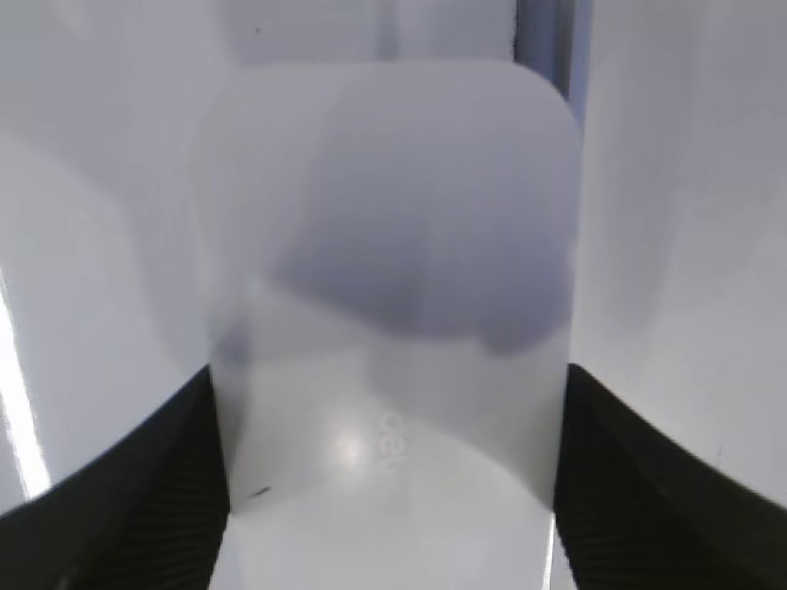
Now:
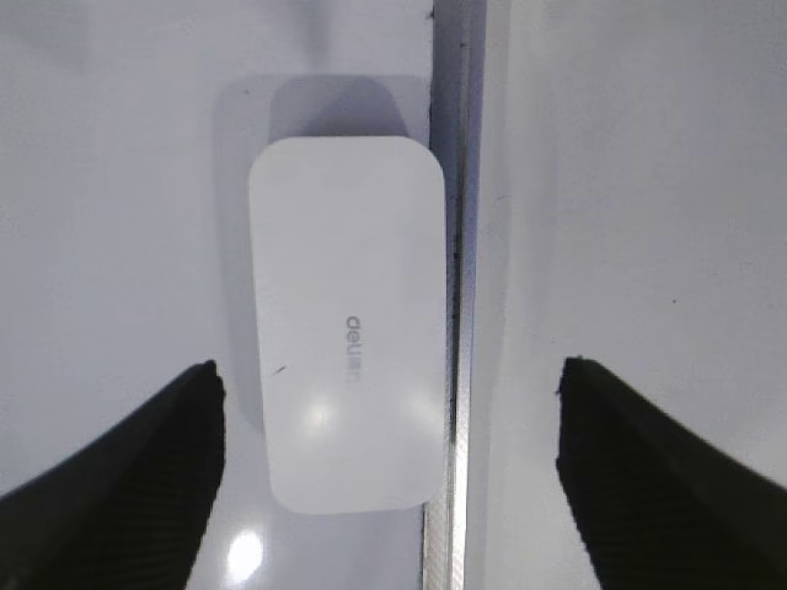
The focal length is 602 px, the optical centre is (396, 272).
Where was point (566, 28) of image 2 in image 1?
out of view
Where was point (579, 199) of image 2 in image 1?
[728, 142]
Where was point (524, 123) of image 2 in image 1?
[654, 31]
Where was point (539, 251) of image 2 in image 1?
[663, 218]
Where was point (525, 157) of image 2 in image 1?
[653, 84]
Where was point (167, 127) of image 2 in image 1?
[127, 64]
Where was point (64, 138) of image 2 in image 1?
out of view
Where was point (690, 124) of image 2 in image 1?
out of view
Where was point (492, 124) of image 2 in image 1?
[606, 36]
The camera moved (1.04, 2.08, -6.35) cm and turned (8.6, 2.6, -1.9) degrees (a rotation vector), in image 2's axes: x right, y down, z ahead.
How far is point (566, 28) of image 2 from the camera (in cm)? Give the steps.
Match in image 1: out of view, so can't triangulate
Depth ≈ 21.4 cm
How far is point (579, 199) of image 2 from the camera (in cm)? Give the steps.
Match in image 1: (728, 142)
Lens distortion: small
With the camera's turn undone = (728, 142) rotated by (-8.6, -2.6, 1.9) degrees = (690, 246)
Parallax in x = 690 - 579 = 111 px
Pixels from centre = 690 - 396 = 294 px
Depth = (focal length · move right - pixels from centre · move ahead) / parallax = (602 · 1.04 - 294 · (-6.35)) / 111 = (626.08 - (-1866.9)) / 111 = 2492.98 / 111 = 22.5 cm
